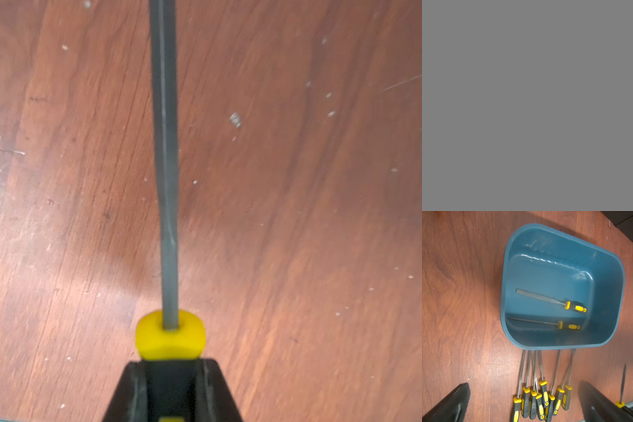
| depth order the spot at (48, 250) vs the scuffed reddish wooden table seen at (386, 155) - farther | The scuffed reddish wooden table seen at (386, 155) |
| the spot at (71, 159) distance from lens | 139 mm |
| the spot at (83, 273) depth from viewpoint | 151 mm |
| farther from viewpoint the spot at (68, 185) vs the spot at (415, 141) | The spot at (415, 141) |
